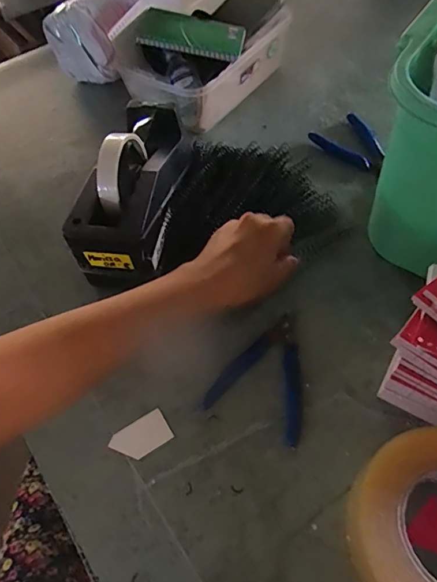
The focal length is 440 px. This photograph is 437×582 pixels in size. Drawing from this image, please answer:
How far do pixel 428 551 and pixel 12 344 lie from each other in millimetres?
334

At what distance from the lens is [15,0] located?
1.17m

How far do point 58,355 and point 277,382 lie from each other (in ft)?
0.62

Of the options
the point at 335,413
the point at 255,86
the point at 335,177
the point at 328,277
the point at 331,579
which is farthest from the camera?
the point at 255,86

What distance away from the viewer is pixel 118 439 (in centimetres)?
37.3

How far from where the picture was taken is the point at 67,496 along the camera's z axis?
1.164 feet

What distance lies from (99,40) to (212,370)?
19.46 inches

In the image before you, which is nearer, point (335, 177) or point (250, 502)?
point (250, 502)

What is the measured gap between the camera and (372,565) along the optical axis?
0.28 m

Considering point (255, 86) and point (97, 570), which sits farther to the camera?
point (255, 86)

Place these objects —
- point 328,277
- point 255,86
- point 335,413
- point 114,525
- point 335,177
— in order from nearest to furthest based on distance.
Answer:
point 114,525 < point 335,413 < point 328,277 < point 335,177 < point 255,86

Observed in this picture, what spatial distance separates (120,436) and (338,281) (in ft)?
0.84

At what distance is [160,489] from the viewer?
1.150ft

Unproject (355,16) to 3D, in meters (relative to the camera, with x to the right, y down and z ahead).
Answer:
(0.231, -0.464, 0.743)

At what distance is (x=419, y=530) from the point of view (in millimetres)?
323

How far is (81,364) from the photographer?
323 millimetres

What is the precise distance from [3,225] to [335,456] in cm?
45.6

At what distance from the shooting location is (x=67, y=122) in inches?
24.55

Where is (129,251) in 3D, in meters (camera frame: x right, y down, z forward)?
(-0.081, -0.036, 0.394)

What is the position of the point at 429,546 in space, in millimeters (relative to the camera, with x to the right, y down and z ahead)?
(153, 186, 317)

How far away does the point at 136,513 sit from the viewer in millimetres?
343

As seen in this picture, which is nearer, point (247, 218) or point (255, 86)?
point (247, 218)

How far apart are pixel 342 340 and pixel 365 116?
35.8 cm
